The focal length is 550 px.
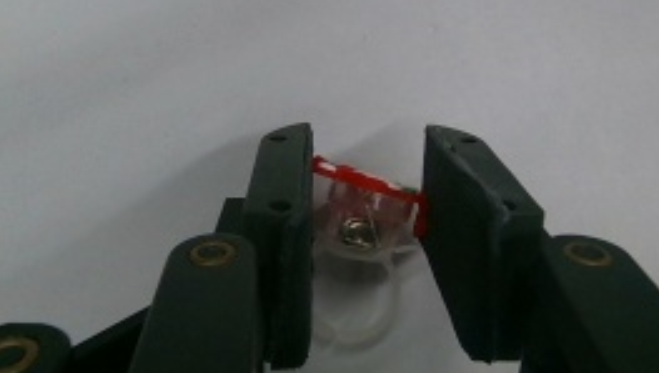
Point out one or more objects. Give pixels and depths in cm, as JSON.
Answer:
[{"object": "white table cover", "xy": [114, 28], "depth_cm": 11.5}]

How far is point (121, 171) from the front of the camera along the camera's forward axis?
109 millimetres

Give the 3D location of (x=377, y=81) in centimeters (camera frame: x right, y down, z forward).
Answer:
(1.1, -2.4, 12.1)

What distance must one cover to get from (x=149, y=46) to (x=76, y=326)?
58 millimetres

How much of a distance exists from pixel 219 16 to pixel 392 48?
0.039 meters

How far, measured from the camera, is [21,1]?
0.113 metres

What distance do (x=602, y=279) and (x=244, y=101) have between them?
7.7 centimetres

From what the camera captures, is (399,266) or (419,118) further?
(419,118)

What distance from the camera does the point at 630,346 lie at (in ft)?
0.190

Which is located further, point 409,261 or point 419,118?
point 419,118

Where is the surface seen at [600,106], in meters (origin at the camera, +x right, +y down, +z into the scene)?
(0.064, -0.019, 0.128)

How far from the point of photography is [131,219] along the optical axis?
0.354 feet

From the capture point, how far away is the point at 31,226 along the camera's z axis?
0.343ft

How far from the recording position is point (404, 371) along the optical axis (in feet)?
0.359

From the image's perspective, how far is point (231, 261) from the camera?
7.2cm

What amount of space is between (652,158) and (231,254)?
105mm

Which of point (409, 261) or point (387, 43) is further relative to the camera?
point (387, 43)

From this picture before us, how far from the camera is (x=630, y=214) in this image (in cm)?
12.4
